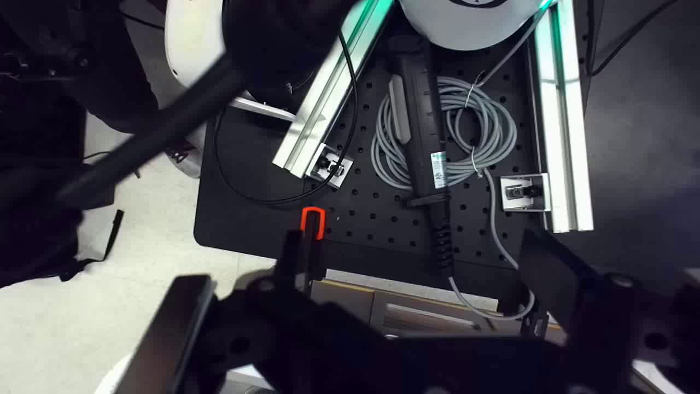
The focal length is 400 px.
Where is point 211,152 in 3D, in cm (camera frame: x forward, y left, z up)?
(51.0, 17.8, 5.9)

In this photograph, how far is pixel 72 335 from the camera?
1.37 metres

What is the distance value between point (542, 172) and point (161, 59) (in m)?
1.14

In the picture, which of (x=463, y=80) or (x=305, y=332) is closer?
(x=305, y=332)

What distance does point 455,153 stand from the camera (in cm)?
46.3

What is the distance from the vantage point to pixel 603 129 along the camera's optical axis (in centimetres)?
46.3

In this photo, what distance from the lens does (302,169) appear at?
1.481ft

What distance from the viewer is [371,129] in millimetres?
474

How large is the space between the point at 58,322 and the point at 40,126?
0.68 m

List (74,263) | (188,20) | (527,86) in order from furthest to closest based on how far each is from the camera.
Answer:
1. (74,263)
2. (527,86)
3. (188,20)

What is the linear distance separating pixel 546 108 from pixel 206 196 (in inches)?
16.42

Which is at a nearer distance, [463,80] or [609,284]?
[609,284]

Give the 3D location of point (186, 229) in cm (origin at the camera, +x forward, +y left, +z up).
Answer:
(126.3, 52.3, -9.7)

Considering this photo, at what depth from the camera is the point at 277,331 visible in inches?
4.08

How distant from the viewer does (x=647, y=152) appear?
459 mm

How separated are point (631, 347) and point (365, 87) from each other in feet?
1.38

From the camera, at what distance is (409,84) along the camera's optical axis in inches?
16.37

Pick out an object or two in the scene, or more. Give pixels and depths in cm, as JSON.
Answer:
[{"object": "black table", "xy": [377, 218], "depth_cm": 48.7}]
